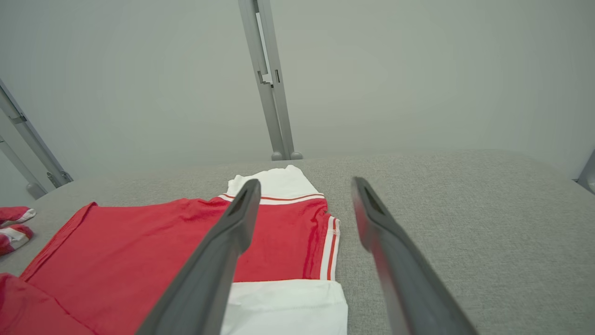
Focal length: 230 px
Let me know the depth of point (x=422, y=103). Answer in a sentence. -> In camera coordinates, point (x=422, y=103) has a depth of 629 mm.
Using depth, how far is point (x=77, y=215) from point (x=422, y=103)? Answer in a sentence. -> Point (x=77, y=215) and point (x=422, y=103) are 796 mm apart.
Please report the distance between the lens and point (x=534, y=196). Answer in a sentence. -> Point (x=534, y=196) is at a depth of 289 mm.
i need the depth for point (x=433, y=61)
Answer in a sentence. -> From the lens, point (x=433, y=61) is about 573 mm away.
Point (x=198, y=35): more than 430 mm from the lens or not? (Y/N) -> Y.
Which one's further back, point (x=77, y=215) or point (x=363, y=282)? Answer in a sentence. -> As for point (x=77, y=215) and point (x=363, y=282), the farther away is point (x=77, y=215).
